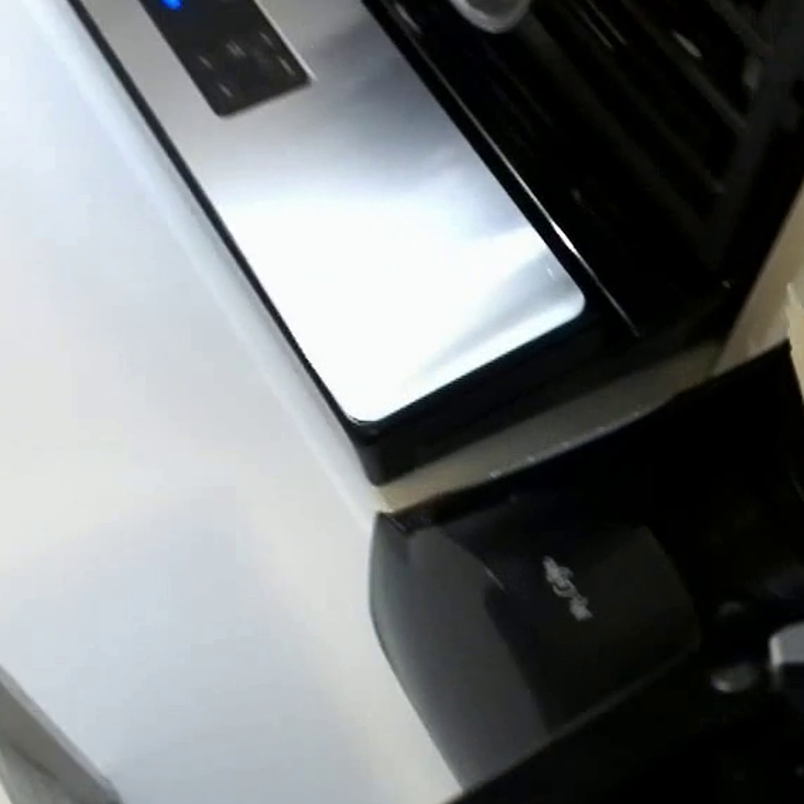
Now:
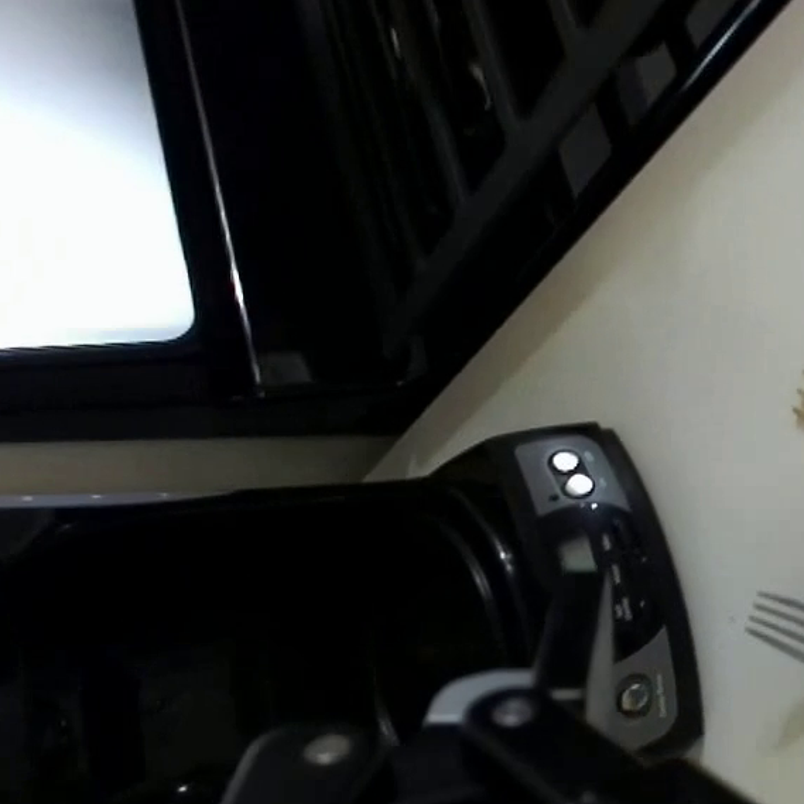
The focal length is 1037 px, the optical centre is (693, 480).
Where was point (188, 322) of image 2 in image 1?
[582, 301]
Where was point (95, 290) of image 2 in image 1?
[514, 304]
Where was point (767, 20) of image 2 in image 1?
out of view
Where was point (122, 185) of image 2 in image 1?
[490, 226]
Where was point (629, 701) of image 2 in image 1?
out of view
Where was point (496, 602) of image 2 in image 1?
out of view
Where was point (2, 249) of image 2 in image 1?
[447, 301]
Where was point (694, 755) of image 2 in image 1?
out of view
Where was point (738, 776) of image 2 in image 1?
out of view
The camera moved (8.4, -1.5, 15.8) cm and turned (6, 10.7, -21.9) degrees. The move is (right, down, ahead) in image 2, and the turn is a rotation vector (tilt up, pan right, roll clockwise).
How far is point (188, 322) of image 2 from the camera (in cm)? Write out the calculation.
Same point in image 1: (582, 301)
Lens distortion: small
Without the rotation = (582, 301) rotated by (-6, -10.7, 21.9) degrees = (444, 339)
Parallax in x = 444 - 188 = 256 px
Pixels from centre = 444 - 693 = -249 px
Depth = (focal length * move right - pixels from centre * move ahead) / parallax = (1037 * 8.4 - (-249) * 15.8) / 256 = (8710.8 - (-3934.2)) / 256 = 12645 / 256 = 49.4 cm
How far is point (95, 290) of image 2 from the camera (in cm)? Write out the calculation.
Same point in image 1: (514, 304)
Lens distortion: small
Without the rotation = (514, 304) rotated by (-6, -10.7, 21.9) degrees = (377, 314)
Parallax in x = 377 - 95 = 282 px
Pixels from centre = 377 - 693 = -316 px
Depth = (focal length * move right - pixels from centre * move ahead) / parallax = (1037 * 8.4 - (-316) * 15.8) / 282 = (8710.8 - (-4992.8)) / 282 = 13703.6 / 282 = 48.6 cm
